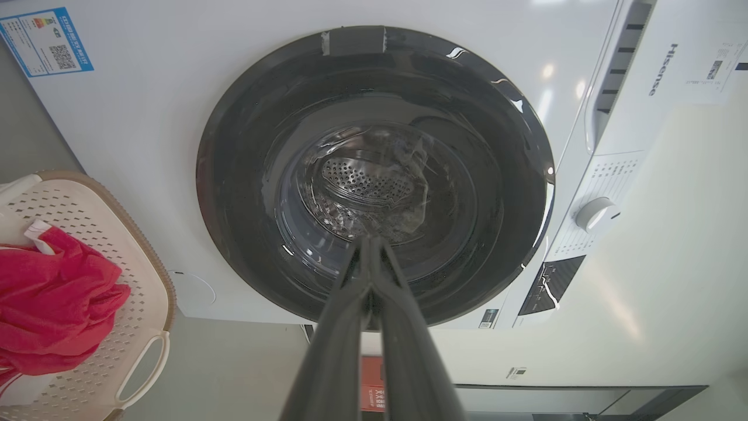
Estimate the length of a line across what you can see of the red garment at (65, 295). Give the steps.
Actual size ≈ 17.7 cm
Edge pixels: (65, 233), (65, 370)
Size in the image = 370 − 233 = 137 px
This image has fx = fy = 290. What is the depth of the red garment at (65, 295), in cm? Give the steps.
Depth = focal length × actual size / size in the image = 290 × 17.7 / 137 = 37.5 cm
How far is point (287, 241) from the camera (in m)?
0.466
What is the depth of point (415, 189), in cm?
44.9
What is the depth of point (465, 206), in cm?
42.0
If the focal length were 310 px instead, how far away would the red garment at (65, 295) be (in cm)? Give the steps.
Depth = focal length × actual size / size in the image = 310 × 17.7 / 137 = 40.1 cm
